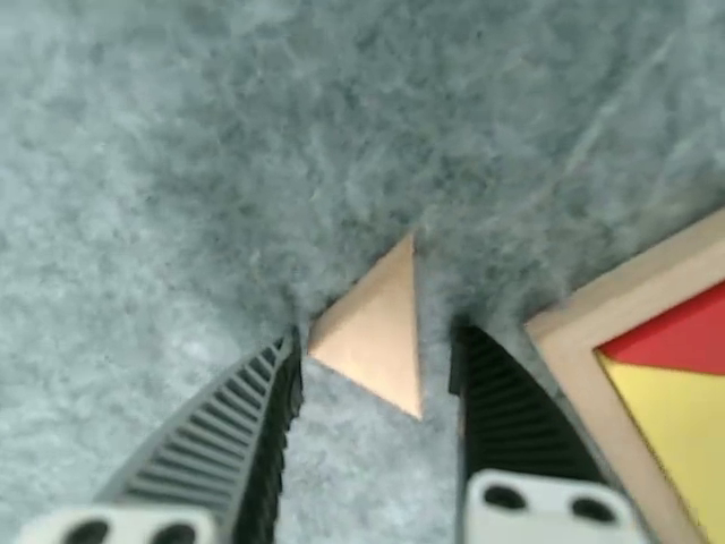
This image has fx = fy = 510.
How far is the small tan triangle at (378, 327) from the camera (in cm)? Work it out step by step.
Actual size: about 2.5 cm
Opposite edges: (310, 331), (416, 326)
Size in the image = sqrt((416 - 310)^2 + (331 - 326)^2) = 106 px
Distance = focal length * actual size / size in the image = 510 * 2.5 / 106 = 12.0 cm
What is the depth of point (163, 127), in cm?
10.2
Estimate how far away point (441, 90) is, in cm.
10.0
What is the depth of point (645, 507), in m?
0.138
